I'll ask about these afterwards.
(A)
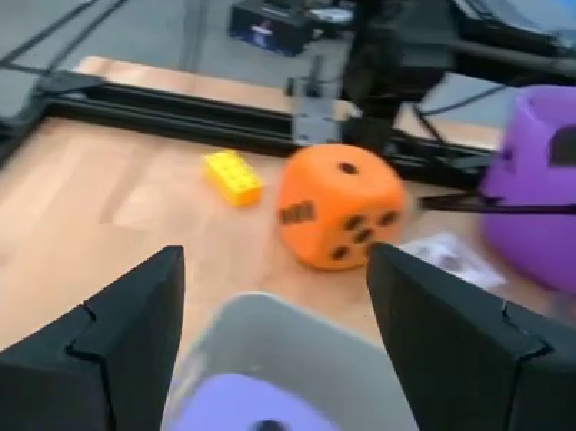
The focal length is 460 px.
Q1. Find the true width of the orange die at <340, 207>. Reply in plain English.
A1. Probably around 0.105 m.

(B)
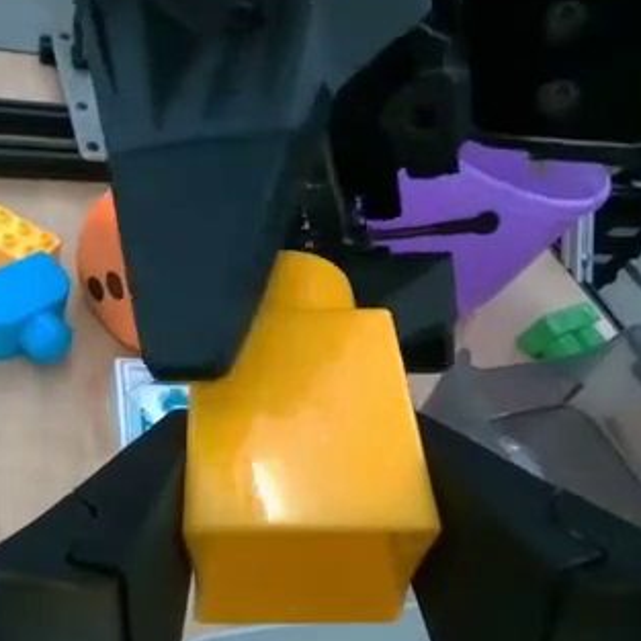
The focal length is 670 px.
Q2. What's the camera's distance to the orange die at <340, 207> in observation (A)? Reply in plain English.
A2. Its depth is about 0.346 m.

